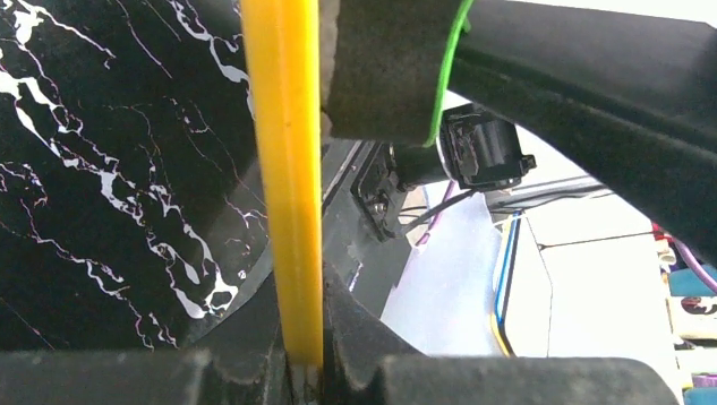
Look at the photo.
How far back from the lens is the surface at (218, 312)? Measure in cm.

30 cm.

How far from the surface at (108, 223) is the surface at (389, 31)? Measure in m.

0.23 m.

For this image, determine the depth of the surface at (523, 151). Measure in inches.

18 in.

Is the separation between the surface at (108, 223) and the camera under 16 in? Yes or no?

Yes.

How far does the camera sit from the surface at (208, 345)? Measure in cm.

8 cm.

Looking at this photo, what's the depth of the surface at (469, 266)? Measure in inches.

28 in.

